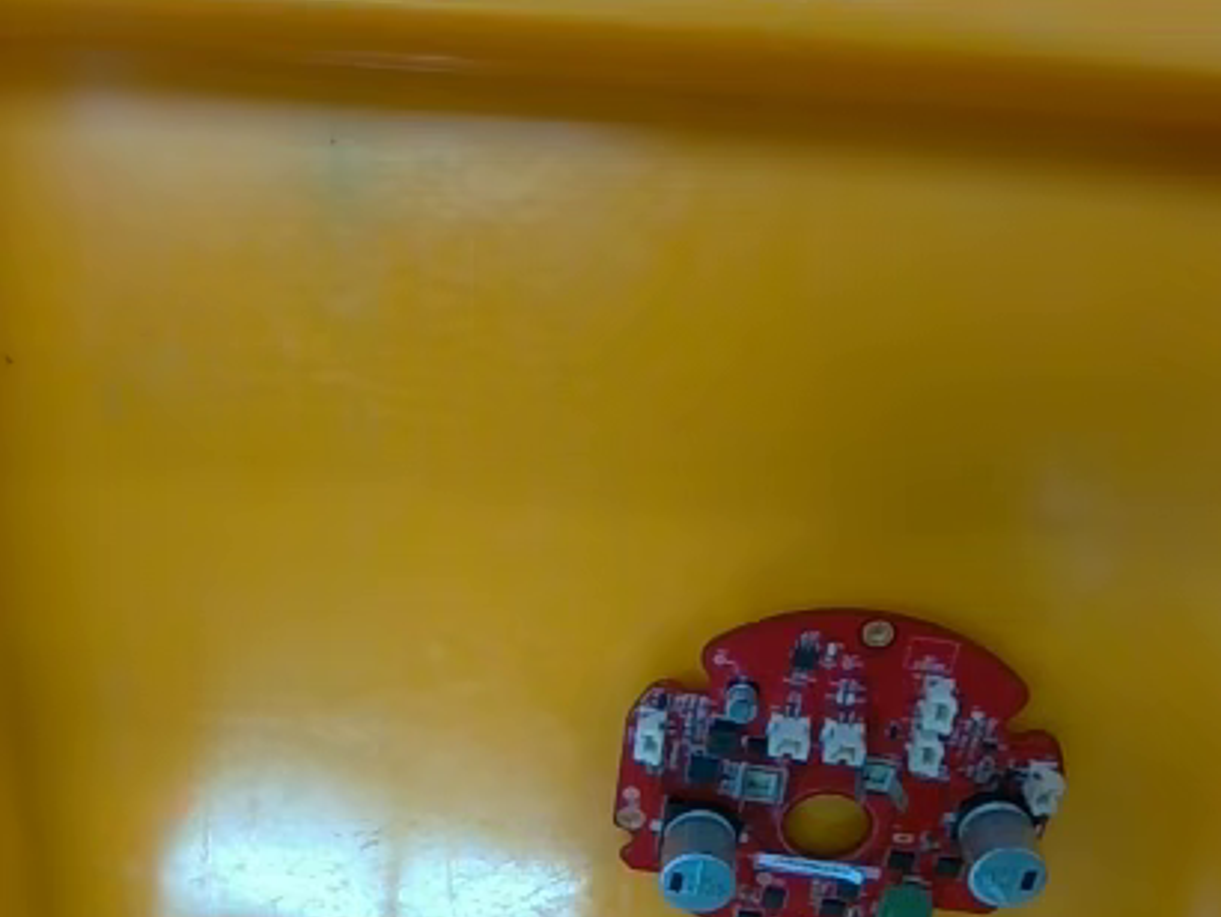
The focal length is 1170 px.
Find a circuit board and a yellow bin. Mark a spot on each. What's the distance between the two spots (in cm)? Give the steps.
Circuit board: at (906, 724), depth ≈ 23.5 cm
Yellow bin: at (421, 236), depth ≈ 21.4 cm
Gap across the image ≈ 13.0 cm
Depth gap = 23.5 - 21.4 = 2.1 cm
Straight-line distance = √(gap across the image² + depth gap²) = √(13.0² + 2.1²) = 13.2 cm
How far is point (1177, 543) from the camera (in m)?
0.233
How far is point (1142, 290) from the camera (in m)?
0.215
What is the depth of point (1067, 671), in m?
0.244
